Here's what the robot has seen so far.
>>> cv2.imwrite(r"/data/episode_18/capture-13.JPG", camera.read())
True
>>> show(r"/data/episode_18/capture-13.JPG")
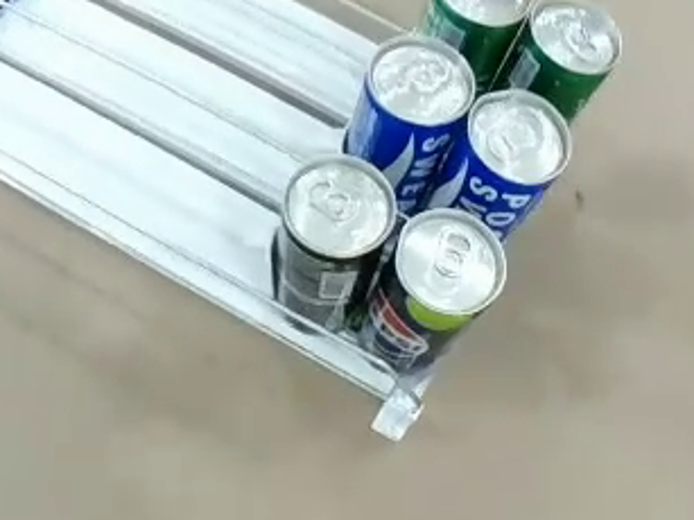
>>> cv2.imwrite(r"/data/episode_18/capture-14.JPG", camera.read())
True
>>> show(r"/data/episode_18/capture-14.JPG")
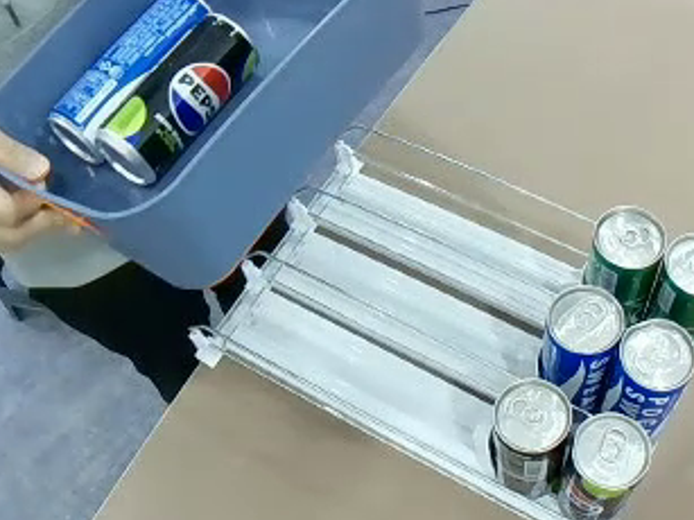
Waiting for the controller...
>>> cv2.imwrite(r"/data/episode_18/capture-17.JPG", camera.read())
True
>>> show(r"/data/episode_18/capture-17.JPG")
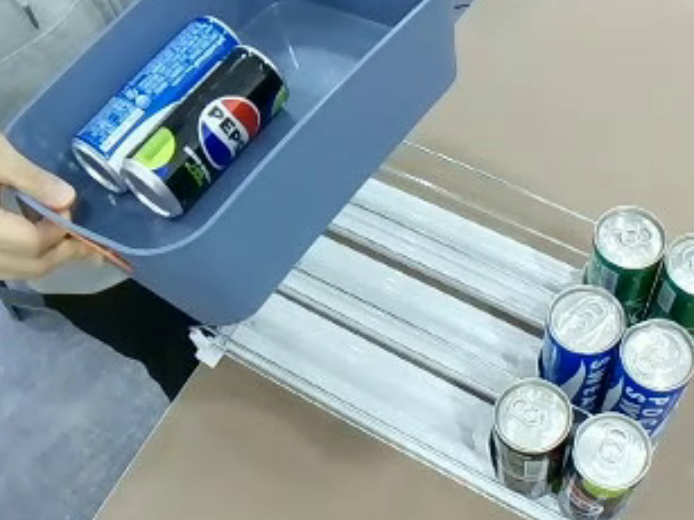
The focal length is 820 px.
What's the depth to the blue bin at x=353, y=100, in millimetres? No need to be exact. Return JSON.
{"answer_mm": 463}
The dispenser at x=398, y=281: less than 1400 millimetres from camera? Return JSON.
{"answer": true}
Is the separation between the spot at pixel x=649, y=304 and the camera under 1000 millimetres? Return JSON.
{"answer": true}
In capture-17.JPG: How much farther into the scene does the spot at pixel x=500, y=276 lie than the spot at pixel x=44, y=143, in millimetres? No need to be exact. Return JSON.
{"answer_mm": 189}
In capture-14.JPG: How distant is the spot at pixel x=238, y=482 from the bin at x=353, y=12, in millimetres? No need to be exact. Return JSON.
{"answer_mm": 375}
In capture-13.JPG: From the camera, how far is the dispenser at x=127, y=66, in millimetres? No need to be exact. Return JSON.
{"answer_mm": 517}
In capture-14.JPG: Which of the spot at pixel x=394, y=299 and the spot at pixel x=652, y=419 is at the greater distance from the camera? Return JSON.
{"answer": "spot at pixel x=394, y=299"}
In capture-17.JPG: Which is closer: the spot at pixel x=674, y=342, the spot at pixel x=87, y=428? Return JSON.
{"answer": "spot at pixel x=674, y=342"}
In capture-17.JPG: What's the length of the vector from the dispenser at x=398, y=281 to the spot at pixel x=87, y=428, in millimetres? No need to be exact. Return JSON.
{"answer_mm": 1193}
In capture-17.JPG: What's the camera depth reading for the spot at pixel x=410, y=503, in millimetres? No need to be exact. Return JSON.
{"answer_mm": 610}
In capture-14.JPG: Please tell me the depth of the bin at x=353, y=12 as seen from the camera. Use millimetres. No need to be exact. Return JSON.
{"answer_mm": 506}
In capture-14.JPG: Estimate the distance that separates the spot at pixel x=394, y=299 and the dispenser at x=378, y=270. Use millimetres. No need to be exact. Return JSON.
{"answer_mm": 33}
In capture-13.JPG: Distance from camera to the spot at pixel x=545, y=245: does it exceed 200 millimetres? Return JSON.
{"answer": true}
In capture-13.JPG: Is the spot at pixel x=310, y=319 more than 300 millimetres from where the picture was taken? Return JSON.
{"answer": true}
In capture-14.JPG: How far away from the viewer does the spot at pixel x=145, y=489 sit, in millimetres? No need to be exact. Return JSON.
{"answer_mm": 651}
